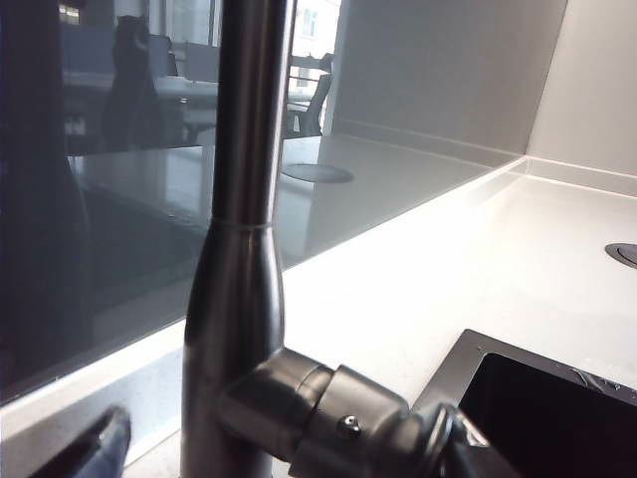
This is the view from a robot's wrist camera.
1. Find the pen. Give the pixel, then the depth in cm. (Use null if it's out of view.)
null
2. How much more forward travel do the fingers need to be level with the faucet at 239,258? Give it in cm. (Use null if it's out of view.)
7.6 centimeters
